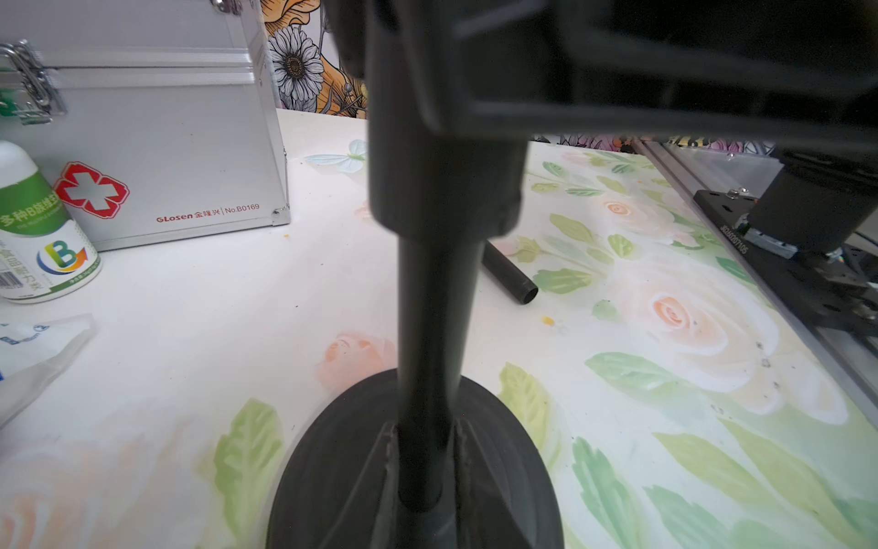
[INFO] jaw tips to the loose black tube at (510, 276) forward along the approach axis: 5.5 inches.
[INFO] the loose black tube at (510, 276) offset left or right of the fingertips: 2.4 inches to the right.
